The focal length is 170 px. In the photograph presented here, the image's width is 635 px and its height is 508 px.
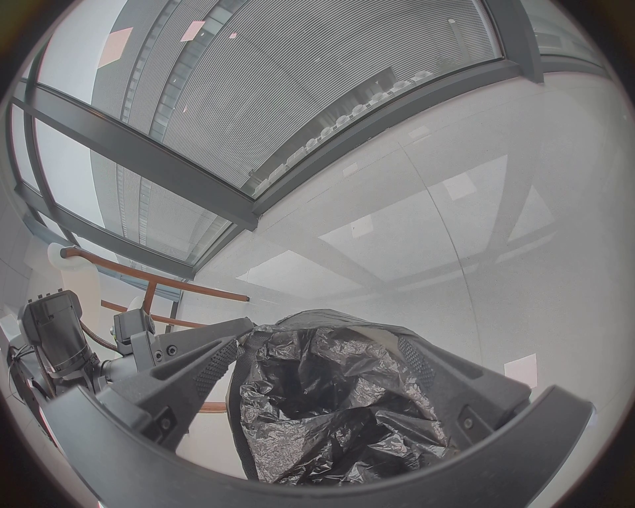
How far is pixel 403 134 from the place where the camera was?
437 millimetres

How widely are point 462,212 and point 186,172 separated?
102.7 centimetres

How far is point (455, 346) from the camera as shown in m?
0.213

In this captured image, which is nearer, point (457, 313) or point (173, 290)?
point (457, 313)

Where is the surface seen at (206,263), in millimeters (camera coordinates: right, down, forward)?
(-1019, 83, 1429)

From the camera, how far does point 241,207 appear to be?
84.6cm

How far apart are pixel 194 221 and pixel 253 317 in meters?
0.839

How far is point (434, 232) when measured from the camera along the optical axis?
0.306 meters

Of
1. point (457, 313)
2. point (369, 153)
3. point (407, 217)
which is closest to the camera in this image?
point (457, 313)

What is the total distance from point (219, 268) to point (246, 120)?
3.090ft

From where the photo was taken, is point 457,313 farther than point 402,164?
No

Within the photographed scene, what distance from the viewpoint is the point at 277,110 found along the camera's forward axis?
0.517 meters

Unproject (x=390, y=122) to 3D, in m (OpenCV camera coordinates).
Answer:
(0.253, -0.453, 0.472)

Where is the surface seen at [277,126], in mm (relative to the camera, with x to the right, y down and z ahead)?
(-153, -508, 578)

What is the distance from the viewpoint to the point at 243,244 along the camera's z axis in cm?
94.5

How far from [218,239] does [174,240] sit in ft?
1.524

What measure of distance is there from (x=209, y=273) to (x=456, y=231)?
1520 millimetres

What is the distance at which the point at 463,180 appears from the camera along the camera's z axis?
0.936 feet

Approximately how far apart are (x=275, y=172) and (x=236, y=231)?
49.1 cm

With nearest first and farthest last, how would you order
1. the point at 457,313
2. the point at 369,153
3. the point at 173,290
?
1. the point at 457,313
2. the point at 369,153
3. the point at 173,290

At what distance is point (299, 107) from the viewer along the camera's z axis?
51.2cm

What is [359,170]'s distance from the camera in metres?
0.517

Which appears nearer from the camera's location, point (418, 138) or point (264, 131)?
point (418, 138)
